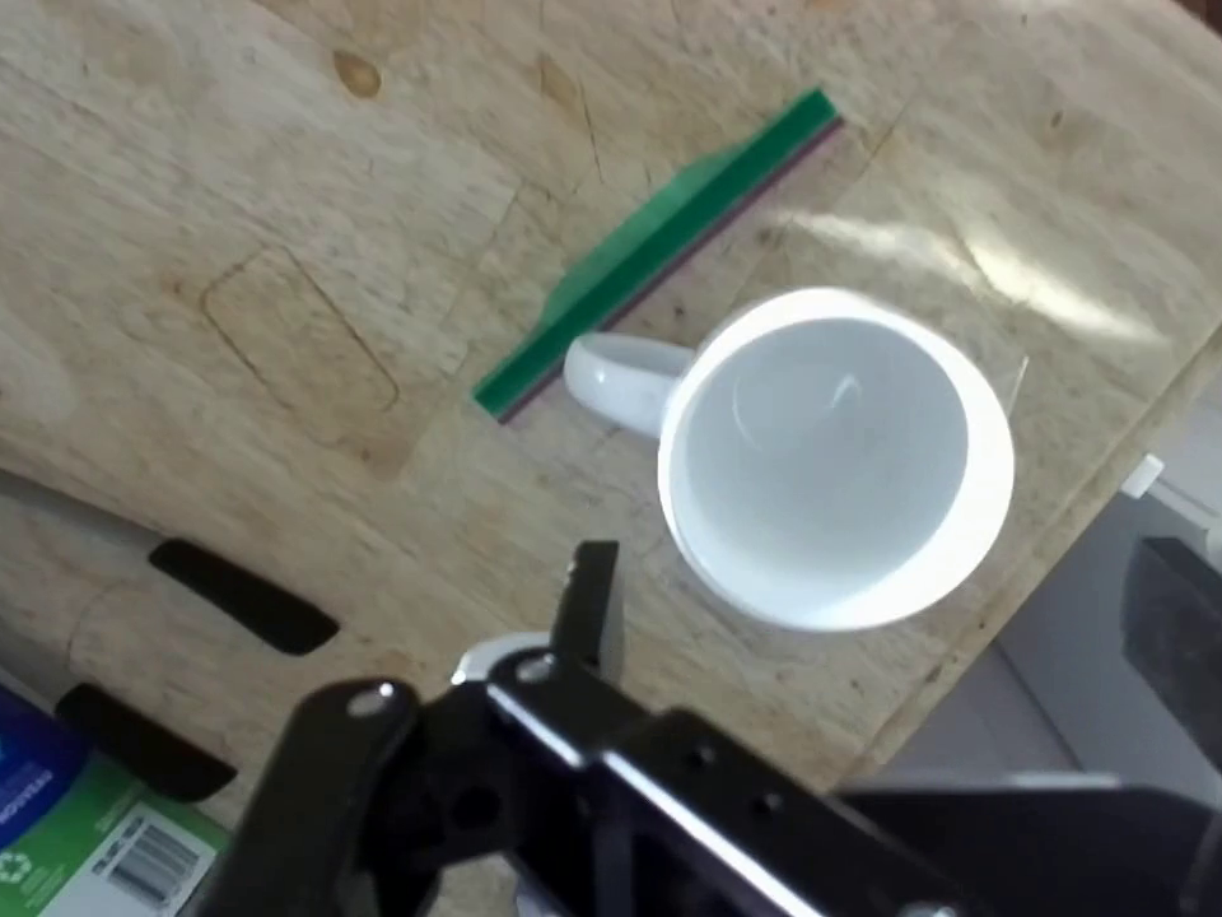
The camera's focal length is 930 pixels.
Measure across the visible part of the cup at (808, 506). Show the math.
Physical size ≈ 10.3 cm
Edges: (765, 301), (835, 631)
Size in pixels = √((835 - 765)² + (631 - 301)²) = 337 px
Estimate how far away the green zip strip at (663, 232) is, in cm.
33.2
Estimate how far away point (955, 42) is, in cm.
31.7
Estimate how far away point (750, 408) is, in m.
0.35
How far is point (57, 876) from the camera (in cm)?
34.2
